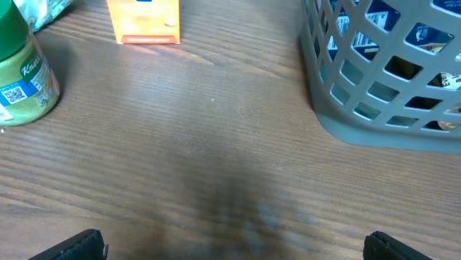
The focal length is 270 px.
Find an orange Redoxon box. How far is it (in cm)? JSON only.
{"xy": [145, 19], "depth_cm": 27.0}
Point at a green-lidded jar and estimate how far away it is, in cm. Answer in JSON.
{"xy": [12, 90], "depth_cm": 19.1}
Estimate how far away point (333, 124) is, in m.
0.255
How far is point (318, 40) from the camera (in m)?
0.258
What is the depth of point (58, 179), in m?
0.198
